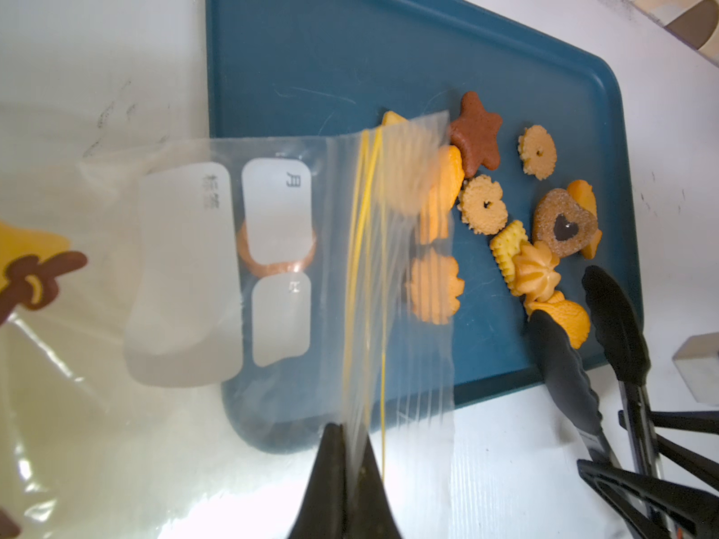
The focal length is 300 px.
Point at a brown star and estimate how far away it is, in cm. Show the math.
Location: (474, 128)
Endpoints: (473, 176), (477, 95)
Size in pixels = sqrt((477 - 473)^2 + (176 - 95)^2) = 81 px
Actual size: about 5.2 cm
Depth = focal length * actual size / size in pixels = 300 * 5.2 / 81 = 19.3 cm
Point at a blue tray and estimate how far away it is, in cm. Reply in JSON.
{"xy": [316, 64], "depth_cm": 18.0}
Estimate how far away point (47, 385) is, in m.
0.120
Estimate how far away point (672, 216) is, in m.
0.348
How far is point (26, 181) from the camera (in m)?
0.127
